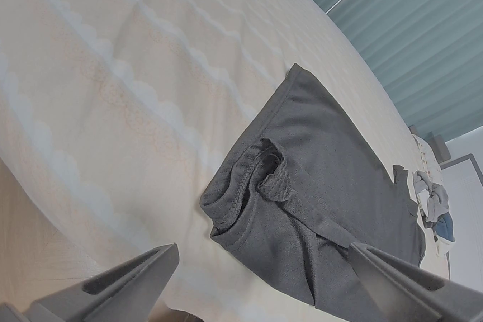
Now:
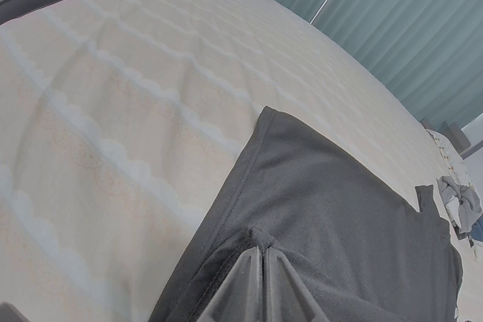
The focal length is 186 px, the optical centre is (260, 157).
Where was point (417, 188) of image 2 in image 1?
[395, 167]
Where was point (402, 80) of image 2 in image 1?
[399, 85]
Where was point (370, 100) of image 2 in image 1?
[367, 91]
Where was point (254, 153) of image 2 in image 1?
[287, 89]
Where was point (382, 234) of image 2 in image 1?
[364, 177]
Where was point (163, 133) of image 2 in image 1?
[230, 58]
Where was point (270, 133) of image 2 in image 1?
[297, 81]
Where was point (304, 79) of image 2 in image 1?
[319, 56]
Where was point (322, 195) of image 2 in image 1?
[328, 130]
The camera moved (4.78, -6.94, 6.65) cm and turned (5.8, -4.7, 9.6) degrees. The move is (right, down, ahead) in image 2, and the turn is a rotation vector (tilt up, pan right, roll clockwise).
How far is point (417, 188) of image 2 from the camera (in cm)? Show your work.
Same point in image 1: (395, 167)
Lens distortion: too large to triangulate
Depth by eye ~ 36.2 cm
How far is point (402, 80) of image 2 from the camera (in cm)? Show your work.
Same point in image 1: (399, 85)
Lens distortion: too large to triangulate
Depth by eye ~ 121.8 cm
